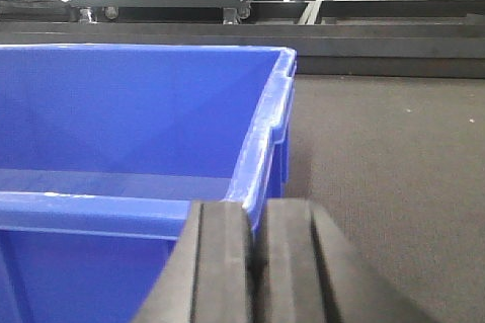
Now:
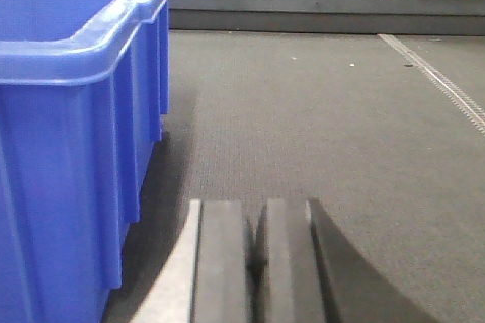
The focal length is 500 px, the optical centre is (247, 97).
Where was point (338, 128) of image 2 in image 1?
[456, 203]
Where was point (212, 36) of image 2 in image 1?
[325, 84]
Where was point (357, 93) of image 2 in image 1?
[477, 159]
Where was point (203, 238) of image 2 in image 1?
on the gripper
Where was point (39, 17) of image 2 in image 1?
[178, 93]
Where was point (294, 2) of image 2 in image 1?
[409, 47]
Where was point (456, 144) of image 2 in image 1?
out of view
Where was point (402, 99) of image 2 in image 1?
out of view
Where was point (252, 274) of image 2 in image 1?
on the gripper
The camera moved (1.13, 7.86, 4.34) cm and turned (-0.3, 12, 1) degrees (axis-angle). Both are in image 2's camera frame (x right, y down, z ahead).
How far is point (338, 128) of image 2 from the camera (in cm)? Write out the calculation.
In image 1: (456, 203)
Lens distortion: small
With the camera's turn undone = (456, 203) rotated by (0.3, -12, -1) degrees = (343, 191)
Parallax in y = 191 - 128 = 63 px
Pixels from centre = 191 - 97 = 94 px
Depth = (focal length * move down - pixels from centre * move ahead) / parallax = (500 * 7.86 - 94 * 4.34) / 63 = (3930 - 407.96) / 63 = 3522.04 / 63 = 55.9 cm
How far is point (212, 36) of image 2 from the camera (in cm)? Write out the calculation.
In image 1: (325, 84)
Lens distortion: small
With the camera's turn undone = (325, 84) rotated by (0.3, -12, -1) degrees = (219, 81)
Parallax in y = 81 - 36 = 45 px
Pixels from centre = 81 - 97 = -16 px
Depth = (focal length * move down - pixels from centre * move ahead) / parallax = (500 * 7.86 - (-16) * 4.34) / 45 = (3930 - (-69.44)) / 45 = 3999.44 / 45 = 88.9 cm
